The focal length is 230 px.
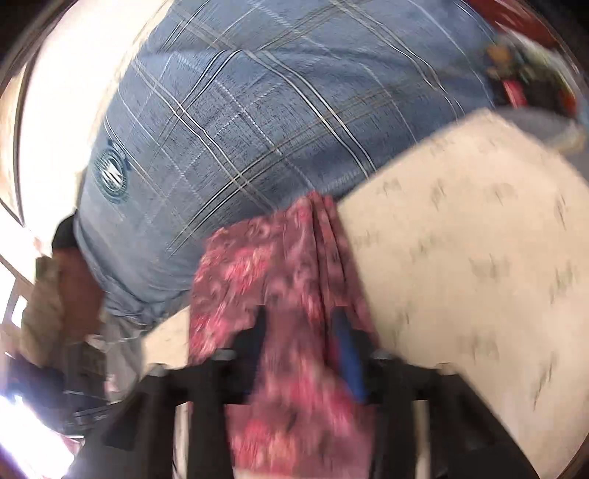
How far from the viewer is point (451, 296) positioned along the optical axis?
0.116m

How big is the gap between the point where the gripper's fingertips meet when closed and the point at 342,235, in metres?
0.095

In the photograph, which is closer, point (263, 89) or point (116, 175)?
point (263, 89)

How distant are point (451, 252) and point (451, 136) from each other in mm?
117

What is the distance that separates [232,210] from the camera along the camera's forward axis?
37.6 cm

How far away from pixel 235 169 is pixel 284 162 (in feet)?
0.265

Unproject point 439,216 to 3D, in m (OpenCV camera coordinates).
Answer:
(0.103, -0.025, 0.143)

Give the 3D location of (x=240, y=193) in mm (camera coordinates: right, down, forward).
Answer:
(-94, -94, 353)

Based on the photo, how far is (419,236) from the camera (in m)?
0.149

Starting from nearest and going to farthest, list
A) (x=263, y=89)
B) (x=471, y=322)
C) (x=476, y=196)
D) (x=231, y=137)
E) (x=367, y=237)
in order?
(x=471, y=322) → (x=476, y=196) → (x=367, y=237) → (x=263, y=89) → (x=231, y=137)

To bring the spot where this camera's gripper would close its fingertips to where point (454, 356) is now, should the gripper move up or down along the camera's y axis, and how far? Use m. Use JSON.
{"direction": "down", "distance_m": 0.024}

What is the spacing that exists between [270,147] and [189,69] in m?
0.193

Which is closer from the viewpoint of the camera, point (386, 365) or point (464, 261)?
point (386, 365)

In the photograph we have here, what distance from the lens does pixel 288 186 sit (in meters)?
0.335

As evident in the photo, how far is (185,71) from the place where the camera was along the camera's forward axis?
0.236 metres

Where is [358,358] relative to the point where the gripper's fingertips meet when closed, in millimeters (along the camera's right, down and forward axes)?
(22, 5, -51)

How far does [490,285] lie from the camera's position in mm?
99

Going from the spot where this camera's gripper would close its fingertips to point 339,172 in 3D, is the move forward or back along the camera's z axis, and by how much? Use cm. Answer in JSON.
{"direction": "forward", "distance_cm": 17.2}

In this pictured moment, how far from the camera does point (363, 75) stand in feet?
0.710

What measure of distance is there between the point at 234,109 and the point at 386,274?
0.294 metres

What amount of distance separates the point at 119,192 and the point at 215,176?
285 millimetres

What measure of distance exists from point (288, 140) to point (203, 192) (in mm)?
176

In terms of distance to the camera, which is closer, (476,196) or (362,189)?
(476,196)

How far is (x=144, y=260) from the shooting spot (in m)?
0.488

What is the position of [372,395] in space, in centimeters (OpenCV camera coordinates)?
(2.6, 5.1, 6.6)

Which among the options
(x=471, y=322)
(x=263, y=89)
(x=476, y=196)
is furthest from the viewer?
(x=263, y=89)

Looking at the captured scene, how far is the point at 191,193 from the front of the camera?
14.46 inches
